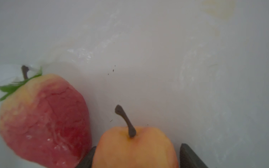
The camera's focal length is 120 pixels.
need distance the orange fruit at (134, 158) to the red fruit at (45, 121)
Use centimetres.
5.9 cm
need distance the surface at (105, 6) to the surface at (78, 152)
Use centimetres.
13.0 cm
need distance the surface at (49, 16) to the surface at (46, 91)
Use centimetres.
10.5 cm
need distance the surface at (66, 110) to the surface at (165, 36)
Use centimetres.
10.3 cm
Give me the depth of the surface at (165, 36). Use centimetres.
11.4 cm
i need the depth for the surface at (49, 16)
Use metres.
0.137 m
